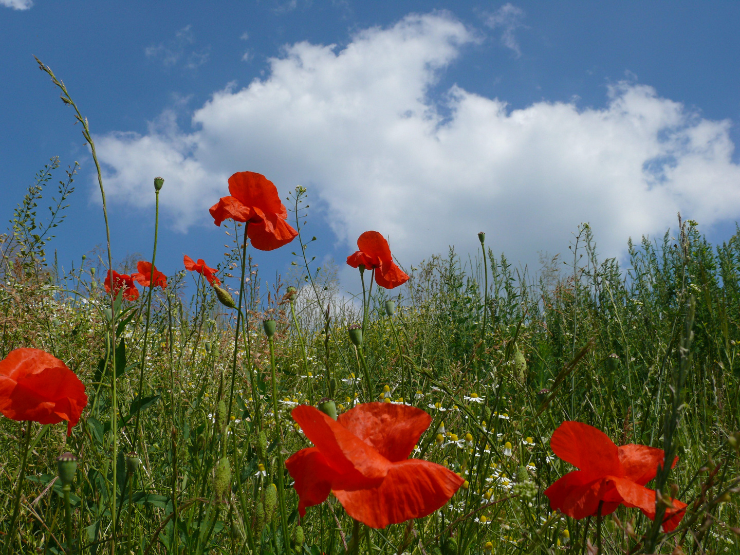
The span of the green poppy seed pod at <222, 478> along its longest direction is 2.0 centimeters.
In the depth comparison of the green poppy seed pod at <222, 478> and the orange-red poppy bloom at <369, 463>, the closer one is the orange-red poppy bloom.
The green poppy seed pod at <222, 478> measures 0.8 centimeters across.
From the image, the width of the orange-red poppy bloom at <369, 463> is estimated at 6.1 centimeters.
